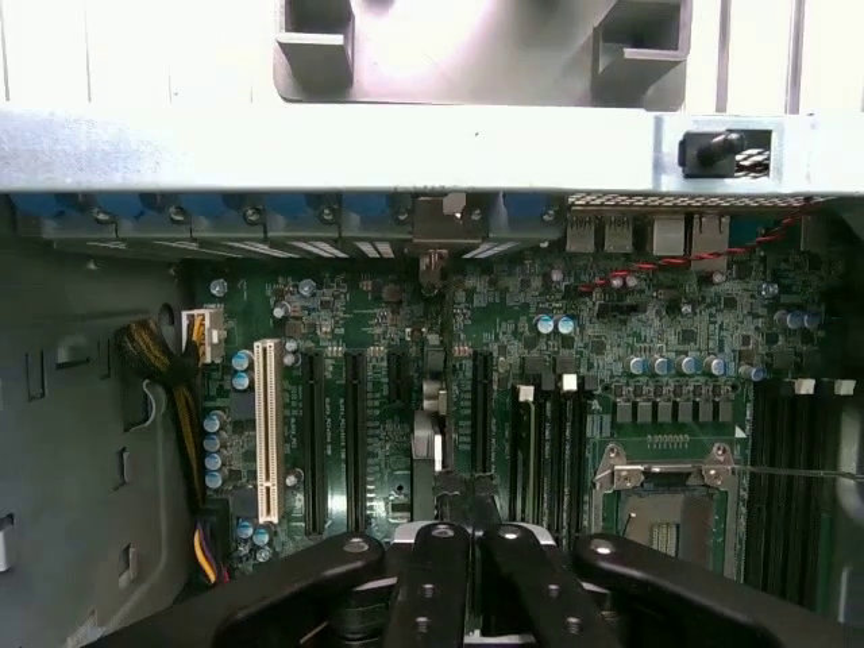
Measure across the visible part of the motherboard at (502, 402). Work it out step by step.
Actual span: about 27.5 cm
Edges: (203, 399), (753, 405)
Apparent span = sqrt((753 - 203)^2 + (405 - 399)^2) = 550 px
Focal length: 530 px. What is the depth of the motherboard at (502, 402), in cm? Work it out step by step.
Distance = focal length * actual span / apparent span = 530 * 27.5 / 550 = 26.5 cm
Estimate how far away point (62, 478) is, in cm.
16.5
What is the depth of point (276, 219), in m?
0.145
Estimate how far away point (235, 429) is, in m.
0.256
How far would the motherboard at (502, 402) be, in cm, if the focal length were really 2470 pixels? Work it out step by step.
Distance = focal length * actual span / apparent span = 2470 * 27.5 / 550 = 123.5 cm
